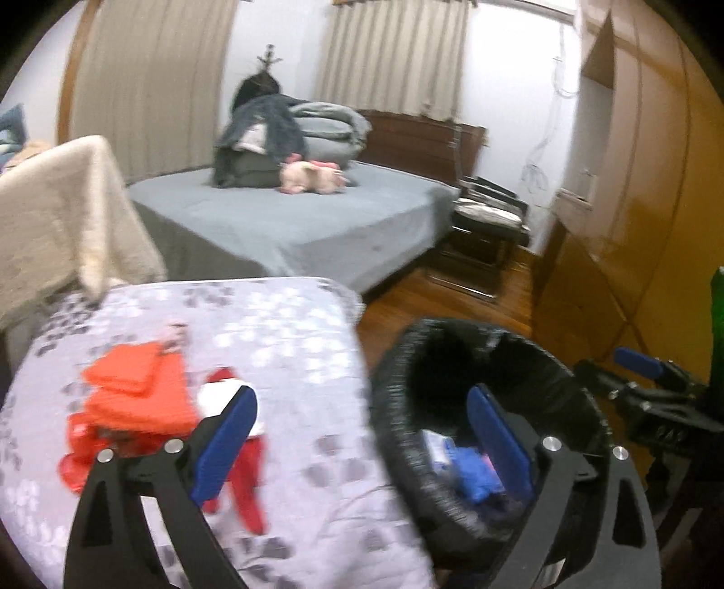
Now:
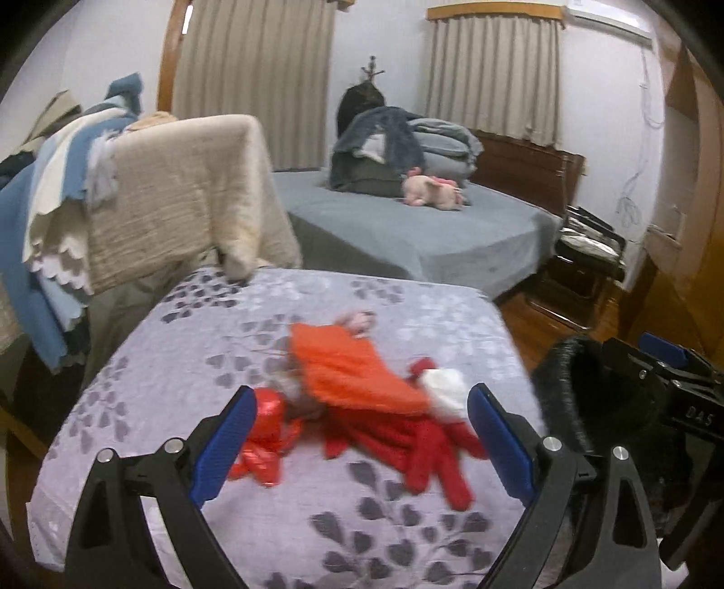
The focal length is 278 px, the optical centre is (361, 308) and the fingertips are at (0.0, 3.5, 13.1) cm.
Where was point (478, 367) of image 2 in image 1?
[296, 370]
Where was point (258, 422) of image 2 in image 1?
[73, 444]
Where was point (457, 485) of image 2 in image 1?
[252, 507]
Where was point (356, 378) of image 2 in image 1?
[136, 399]
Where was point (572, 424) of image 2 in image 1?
[393, 424]
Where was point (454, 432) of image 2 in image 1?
[247, 450]
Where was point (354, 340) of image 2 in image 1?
[158, 356]
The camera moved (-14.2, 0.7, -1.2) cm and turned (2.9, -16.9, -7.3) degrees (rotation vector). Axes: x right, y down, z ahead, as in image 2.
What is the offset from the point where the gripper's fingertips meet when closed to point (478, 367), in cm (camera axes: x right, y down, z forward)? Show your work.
Same point in image 1: (296, 370)
Lens distortion: too large to triangulate
Estimated depth ≈ 32.5 cm
Right of the camera ≈ 15.0 cm
Down from the camera ≈ 7.4 cm
From the fingertips = (right, down, depth) - fingertips = (15.0, 7.4, 32.5) - (0.0, 3.5, 13.1) = (15.0, 3.9, 19.4) cm
If I closed now, would that point be between the fingertips? no
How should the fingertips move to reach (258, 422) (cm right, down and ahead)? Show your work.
Same point in image 1: (73, 444)
Lens distortion: too large to triangulate
Estimated depth ≈ 19.7 cm
Right of the camera ≈ -8.2 cm
Down from the camera ≈ 9.0 cm
From the fingertips = (right, down, depth) - fingertips = (-8.2, 9.0, 19.7) - (0.0, 3.5, 13.1) = (-8.2, 5.5, 6.6) cm
If I closed now, would that point be between the fingertips? no
